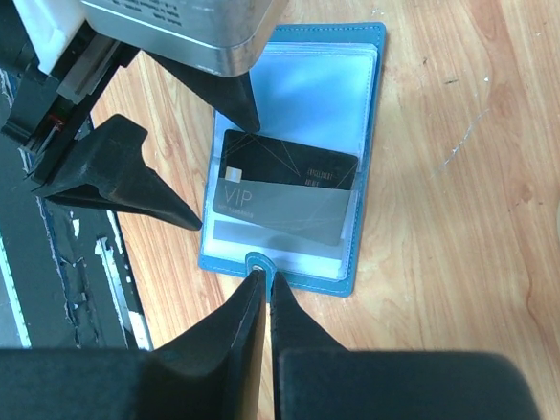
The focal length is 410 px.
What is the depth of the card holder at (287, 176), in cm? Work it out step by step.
Real size ≈ 14.5 cm
Opposite edges: (276, 266), (306, 24)
Apparent size = √((306 − 276)² + (266 − 24)²) = 244 px
Distance from the camera = focal length × real size ÷ apparent size = 410 × 14.5 ÷ 244 = 24.4 cm
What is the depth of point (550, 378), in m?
0.218
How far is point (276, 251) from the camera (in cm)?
25.4
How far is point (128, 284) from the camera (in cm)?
30.8
